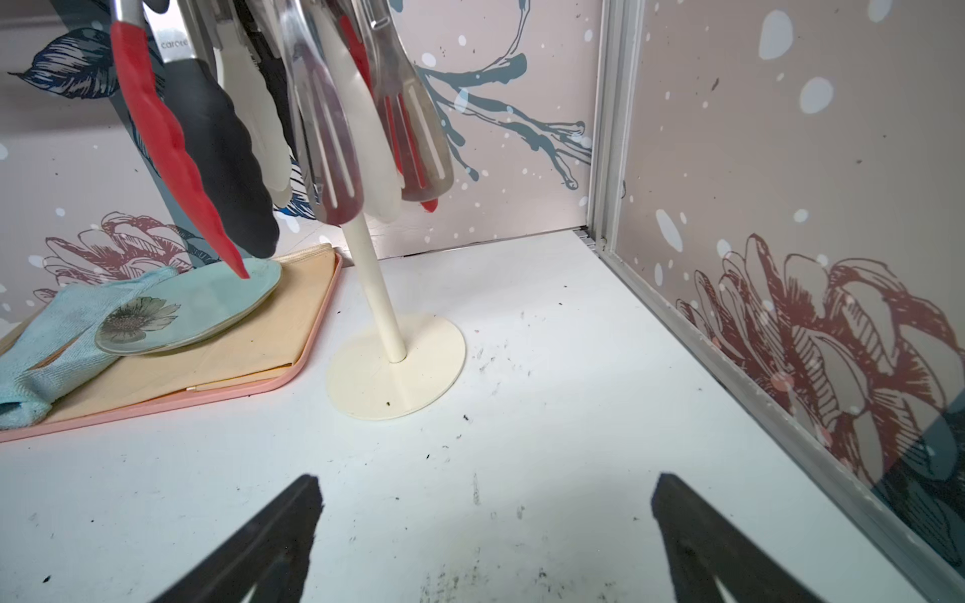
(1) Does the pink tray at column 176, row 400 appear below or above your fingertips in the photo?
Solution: Above.
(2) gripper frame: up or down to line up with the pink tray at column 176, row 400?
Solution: Down.
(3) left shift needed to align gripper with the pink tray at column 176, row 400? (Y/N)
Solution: Y.
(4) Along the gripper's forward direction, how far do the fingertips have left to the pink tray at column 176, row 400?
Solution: Approx. 179mm.
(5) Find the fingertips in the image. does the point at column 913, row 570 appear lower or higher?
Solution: Lower.
